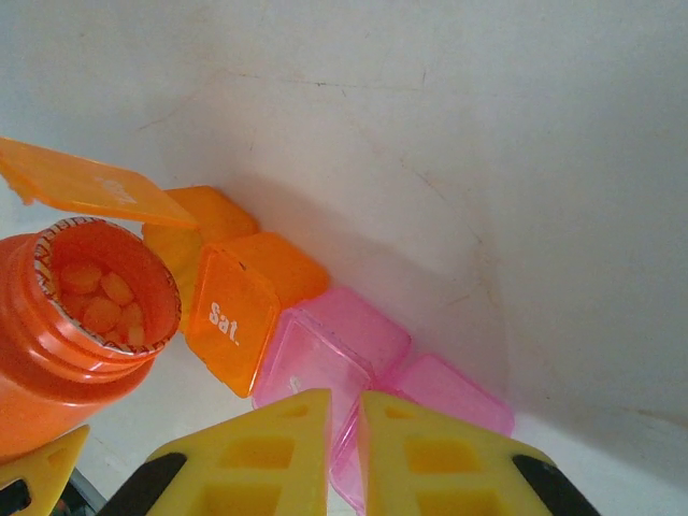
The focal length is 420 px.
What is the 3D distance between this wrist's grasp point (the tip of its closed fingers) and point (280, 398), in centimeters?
2.2

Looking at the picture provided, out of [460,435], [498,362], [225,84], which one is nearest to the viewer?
[460,435]

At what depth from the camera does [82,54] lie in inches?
6.29

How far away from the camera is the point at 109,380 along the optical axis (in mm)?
103

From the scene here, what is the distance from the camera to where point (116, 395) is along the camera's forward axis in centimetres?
10.6

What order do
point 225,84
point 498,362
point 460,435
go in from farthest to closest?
point 225,84 > point 498,362 > point 460,435

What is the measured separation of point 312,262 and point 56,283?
6.0cm

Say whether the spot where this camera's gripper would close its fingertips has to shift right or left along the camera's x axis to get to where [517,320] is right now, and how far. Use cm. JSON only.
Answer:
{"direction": "right", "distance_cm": 3.6}

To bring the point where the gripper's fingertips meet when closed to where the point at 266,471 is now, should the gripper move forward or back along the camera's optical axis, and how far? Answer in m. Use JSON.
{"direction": "back", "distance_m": 0.034}

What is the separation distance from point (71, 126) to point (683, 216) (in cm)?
21.0

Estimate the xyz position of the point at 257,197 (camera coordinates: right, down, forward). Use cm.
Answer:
(-2.5, -1.8, 12.5)

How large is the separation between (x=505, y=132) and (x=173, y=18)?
106 millimetres

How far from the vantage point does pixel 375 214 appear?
4.06 inches

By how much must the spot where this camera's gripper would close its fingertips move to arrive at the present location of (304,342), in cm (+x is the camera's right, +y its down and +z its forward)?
(-1.0, -1.4, 0.5)

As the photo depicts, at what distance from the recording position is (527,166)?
3.19 inches

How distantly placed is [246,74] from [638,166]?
95 mm

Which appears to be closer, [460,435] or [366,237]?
[460,435]

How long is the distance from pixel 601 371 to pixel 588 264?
0.071ft

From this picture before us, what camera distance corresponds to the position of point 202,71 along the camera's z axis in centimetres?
12.5

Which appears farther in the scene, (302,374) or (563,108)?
(302,374)

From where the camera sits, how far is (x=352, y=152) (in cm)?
10.3

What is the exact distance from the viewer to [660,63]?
0.217 ft

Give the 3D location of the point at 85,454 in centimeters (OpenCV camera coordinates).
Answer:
(-17.2, 13.2, 28.1)

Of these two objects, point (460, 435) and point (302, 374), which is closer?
point (460, 435)

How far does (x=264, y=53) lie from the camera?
0.362ft

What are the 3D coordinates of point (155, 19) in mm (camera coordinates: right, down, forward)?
(-59, -75, 131)

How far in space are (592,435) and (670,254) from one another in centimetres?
4.1
